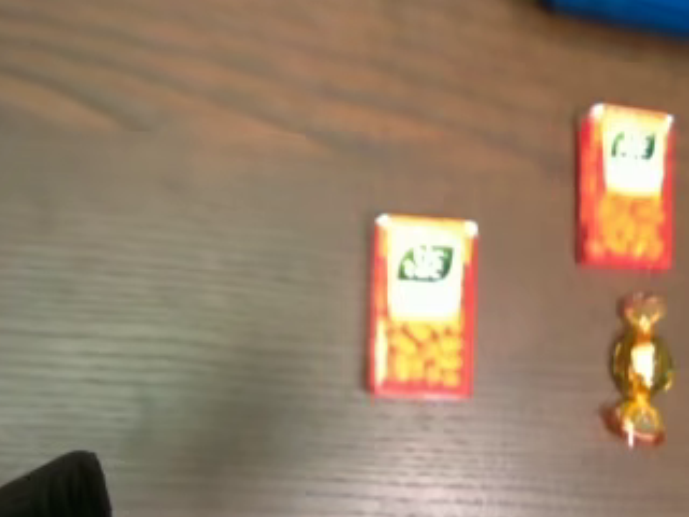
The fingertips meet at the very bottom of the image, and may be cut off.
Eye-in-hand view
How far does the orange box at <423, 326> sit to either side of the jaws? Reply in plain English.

Roughly 11mm to the left.

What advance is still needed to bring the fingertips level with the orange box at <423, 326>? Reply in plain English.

138mm in the pointing direction.

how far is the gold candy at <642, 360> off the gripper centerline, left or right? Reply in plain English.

Maybe 72mm to the right.

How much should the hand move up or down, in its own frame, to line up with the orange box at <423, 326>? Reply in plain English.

Move the gripper 62mm down.

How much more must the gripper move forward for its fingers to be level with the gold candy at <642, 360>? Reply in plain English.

Still 155mm.

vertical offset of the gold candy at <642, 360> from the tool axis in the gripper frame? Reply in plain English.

It's 85mm down in the gripper's frame.

